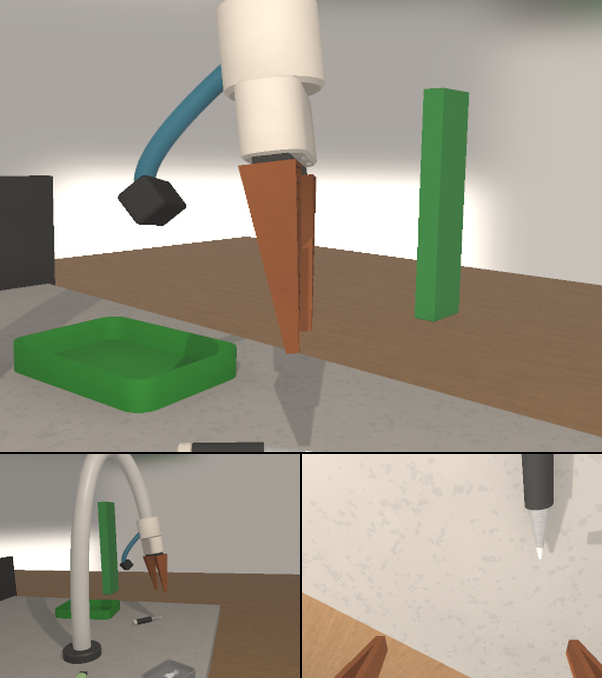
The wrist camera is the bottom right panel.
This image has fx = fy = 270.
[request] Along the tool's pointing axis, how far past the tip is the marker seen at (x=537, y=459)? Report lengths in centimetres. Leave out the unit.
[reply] 7.2
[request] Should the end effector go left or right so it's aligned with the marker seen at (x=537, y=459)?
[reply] right
